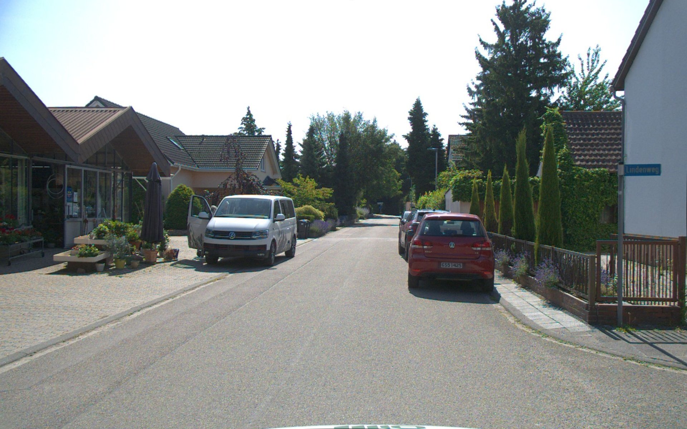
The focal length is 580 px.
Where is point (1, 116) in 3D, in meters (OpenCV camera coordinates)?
(-8.95, -2.33, 14.88)

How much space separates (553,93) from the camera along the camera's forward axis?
159 feet

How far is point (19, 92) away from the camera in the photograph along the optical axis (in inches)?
547

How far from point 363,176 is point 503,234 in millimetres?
45729

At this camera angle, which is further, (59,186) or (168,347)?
(59,186)

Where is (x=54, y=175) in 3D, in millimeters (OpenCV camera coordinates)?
(-11638, -1331, 22839)

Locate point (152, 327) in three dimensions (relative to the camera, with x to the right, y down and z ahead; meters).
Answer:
(-2.70, 1.52, 7.93)

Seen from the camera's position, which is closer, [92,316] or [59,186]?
[92,316]

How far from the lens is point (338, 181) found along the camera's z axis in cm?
5780

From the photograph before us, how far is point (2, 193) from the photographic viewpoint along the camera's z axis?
16.2 m

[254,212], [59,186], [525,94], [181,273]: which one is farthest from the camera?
[525,94]

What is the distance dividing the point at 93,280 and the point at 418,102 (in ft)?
175

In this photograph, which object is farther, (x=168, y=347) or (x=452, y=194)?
(x=452, y=194)

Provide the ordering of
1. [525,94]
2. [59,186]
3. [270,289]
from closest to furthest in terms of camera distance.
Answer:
[270,289]
[59,186]
[525,94]

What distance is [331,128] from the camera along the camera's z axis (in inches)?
2394

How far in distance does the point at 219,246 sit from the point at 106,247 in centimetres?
284

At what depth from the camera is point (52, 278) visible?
1308cm

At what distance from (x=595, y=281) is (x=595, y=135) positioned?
56.8 ft

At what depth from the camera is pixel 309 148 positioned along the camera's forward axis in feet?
177

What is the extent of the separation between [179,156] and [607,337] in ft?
110

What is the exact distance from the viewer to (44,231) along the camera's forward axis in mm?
19320

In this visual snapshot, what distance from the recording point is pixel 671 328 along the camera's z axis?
25.6 feet

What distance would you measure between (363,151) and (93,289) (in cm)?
4862
